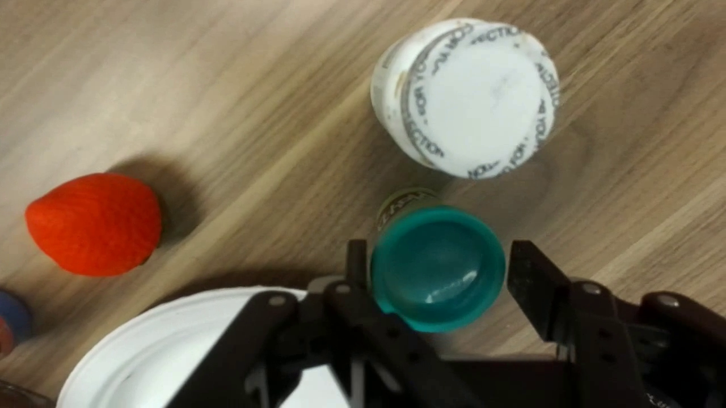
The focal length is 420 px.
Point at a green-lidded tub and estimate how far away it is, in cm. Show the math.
Location: (437, 271)
Edge pixels: (380, 233), (492, 303)
Apparent size = sqrt((492 - 380)^2 + (303 - 233)^2) = 132 px
Actual size ≈ 5.1 cm
Depth = focal length * actual size / apparent size = 420 * 5.1 / 132 = 16.2 cm
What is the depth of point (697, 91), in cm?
19.4
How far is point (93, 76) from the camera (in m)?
0.18
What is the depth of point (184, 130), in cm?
18.5
